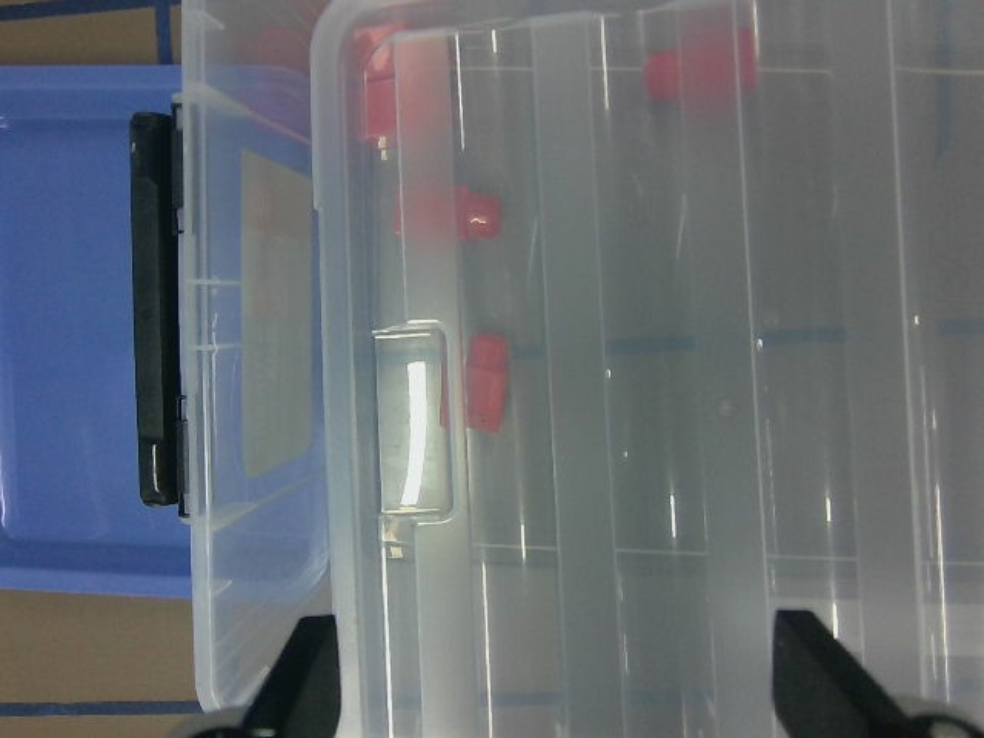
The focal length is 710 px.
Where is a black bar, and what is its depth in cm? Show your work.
Position in the image: (152, 308)
Edge pixels: (150, 114), (162, 504)
Size in pixels = √((162 - 150)² + (504 - 114)²) = 390 px
Actual size ≈ 17.0 cm
Distance = focal length × actual size / size in pixels = 710 × 17.0 / 390 = 30.9 cm
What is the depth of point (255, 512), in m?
0.34
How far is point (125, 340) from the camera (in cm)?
46.7
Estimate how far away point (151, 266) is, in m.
0.31
